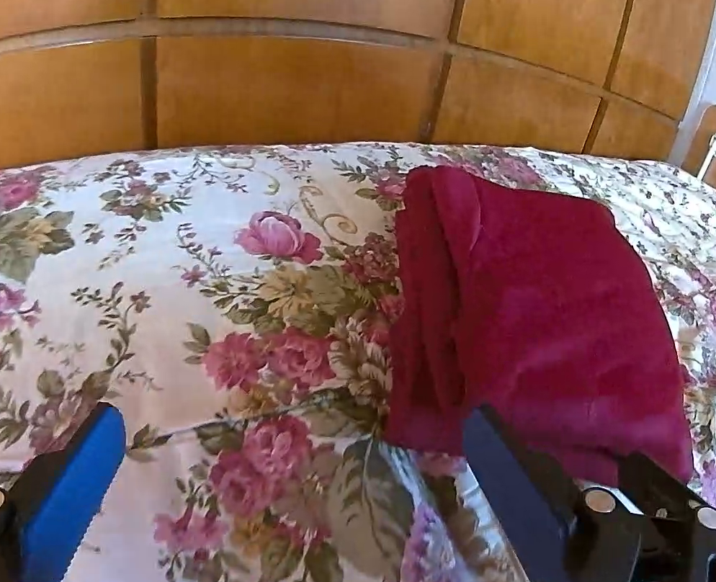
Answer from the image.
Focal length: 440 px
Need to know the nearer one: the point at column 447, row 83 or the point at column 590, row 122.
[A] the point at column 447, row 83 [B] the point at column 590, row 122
[A] the point at column 447, row 83
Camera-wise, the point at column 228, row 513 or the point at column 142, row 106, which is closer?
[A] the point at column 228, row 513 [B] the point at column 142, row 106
[A] the point at column 228, row 513
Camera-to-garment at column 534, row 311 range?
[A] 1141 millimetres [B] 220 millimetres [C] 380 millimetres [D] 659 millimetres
[B] 220 millimetres
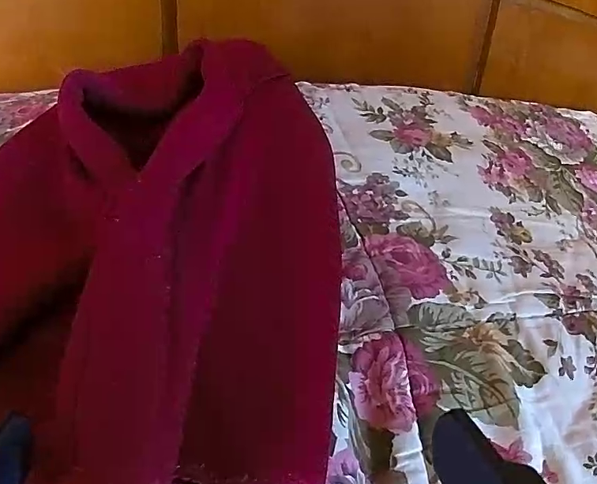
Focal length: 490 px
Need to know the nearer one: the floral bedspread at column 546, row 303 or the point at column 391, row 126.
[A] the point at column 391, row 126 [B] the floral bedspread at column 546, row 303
[B] the floral bedspread at column 546, row 303
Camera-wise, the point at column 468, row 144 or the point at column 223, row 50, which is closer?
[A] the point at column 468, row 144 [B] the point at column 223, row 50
[B] the point at column 223, row 50
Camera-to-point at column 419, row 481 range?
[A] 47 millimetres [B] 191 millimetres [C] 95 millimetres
[B] 191 millimetres
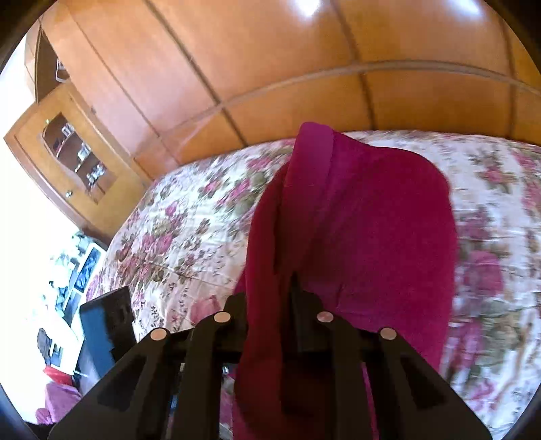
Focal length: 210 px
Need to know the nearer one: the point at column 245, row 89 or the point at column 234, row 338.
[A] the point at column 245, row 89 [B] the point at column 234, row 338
[B] the point at column 234, row 338
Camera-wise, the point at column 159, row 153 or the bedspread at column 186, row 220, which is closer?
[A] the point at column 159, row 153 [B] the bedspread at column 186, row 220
[B] the bedspread at column 186, row 220
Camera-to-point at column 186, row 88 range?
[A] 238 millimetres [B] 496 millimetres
[B] 496 millimetres
